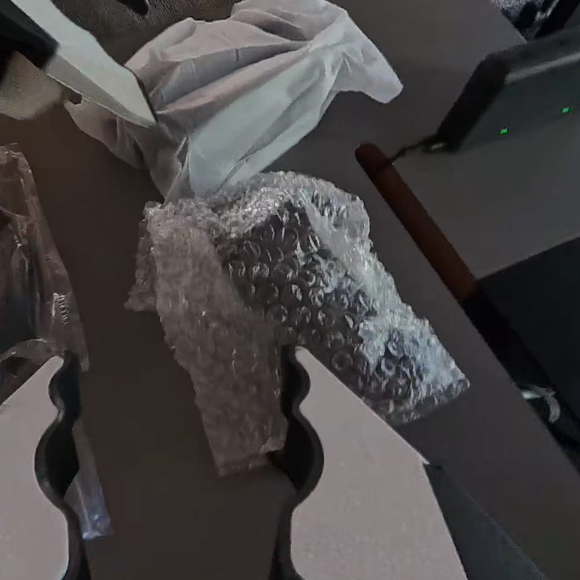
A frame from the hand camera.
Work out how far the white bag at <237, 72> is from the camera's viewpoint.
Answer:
31.6 centimetres.
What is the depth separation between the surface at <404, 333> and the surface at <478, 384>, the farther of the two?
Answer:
5.1 centimetres.
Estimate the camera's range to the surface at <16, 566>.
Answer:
6.0 centimetres.
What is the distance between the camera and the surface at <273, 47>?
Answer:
33.4 centimetres.
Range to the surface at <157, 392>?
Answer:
26.3 centimetres.
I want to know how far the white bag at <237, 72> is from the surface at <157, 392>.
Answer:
18.3 centimetres.
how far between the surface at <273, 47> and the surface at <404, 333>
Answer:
18.5 centimetres.
